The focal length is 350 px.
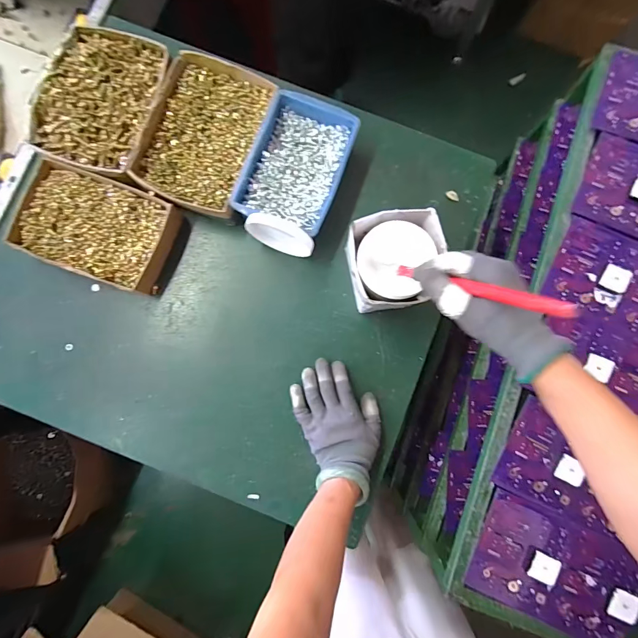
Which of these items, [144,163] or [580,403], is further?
[144,163]

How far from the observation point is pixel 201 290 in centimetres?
56.0

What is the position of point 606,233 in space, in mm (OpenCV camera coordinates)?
(402, -120, 497)

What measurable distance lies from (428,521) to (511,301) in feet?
1.513

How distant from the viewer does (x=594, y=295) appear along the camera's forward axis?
48.8cm

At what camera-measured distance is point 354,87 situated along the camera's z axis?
1.403 meters

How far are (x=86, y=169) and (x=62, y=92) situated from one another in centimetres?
13.8

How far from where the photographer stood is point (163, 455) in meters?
0.536

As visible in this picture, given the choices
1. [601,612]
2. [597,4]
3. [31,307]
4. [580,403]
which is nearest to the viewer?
[580,403]

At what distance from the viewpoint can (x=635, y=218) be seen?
50.0cm

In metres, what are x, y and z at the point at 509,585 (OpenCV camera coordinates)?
(0.241, 0.338, 0.451)

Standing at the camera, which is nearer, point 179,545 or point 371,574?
point 371,574

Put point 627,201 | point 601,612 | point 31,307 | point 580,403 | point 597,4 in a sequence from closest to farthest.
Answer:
point 580,403, point 601,612, point 627,201, point 31,307, point 597,4

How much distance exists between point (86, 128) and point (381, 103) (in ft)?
4.203

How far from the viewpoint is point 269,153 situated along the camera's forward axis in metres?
0.541

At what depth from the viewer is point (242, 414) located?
1.769 ft

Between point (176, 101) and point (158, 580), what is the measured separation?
1640 millimetres

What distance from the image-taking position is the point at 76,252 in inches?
20.96

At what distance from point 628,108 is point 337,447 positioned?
650 mm

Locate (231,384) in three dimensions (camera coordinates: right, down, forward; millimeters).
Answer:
(-134, 99, 541)

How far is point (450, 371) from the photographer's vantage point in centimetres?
73.5

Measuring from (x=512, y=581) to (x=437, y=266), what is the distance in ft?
1.371

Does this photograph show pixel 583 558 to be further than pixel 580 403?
Yes
